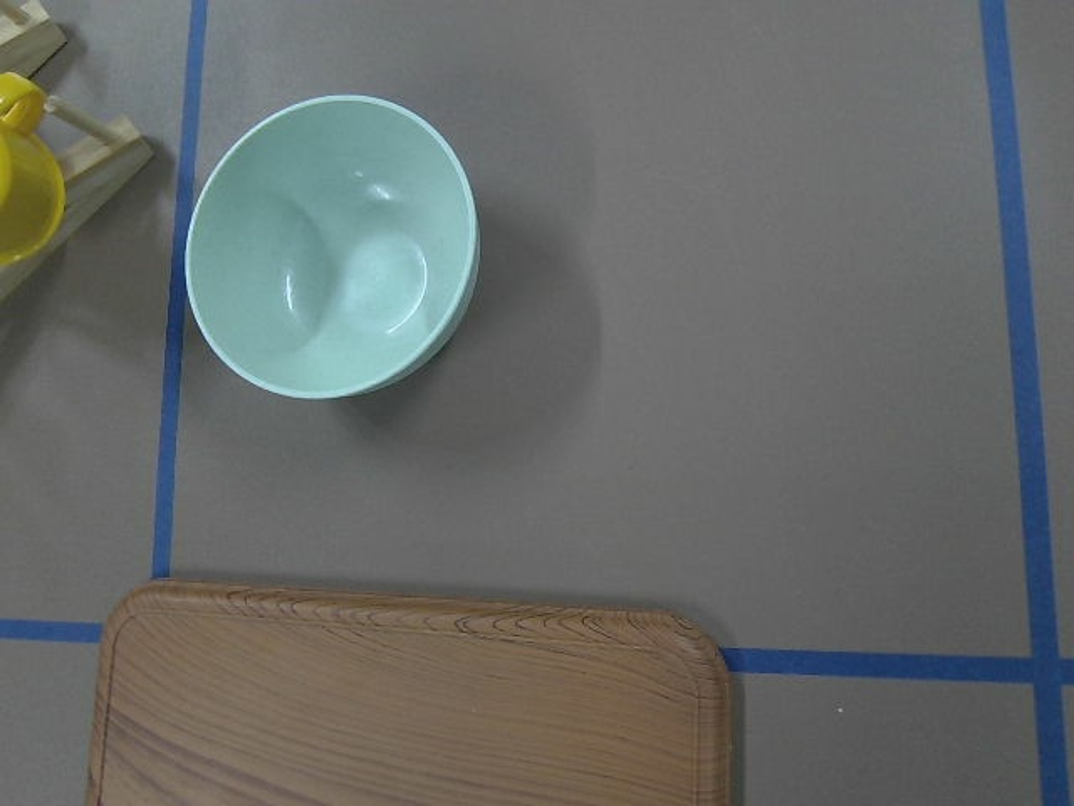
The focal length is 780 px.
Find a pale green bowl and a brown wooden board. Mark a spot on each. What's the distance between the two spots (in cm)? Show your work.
Pale green bowl: at (333, 234), depth ≈ 38.7 cm
Brown wooden board: at (244, 696), depth ≈ 36.3 cm
Difference in the image plane ≈ 22.3 cm
Depth difference = 38.7 − 36.3 = 2.4 cm
Distance = √(difference in the image plane² + depth difference²) = √(22.3² + 2.4²) = 22.4 cm
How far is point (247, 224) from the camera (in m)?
0.368
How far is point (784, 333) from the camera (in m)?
0.346
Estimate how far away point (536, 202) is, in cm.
37.9
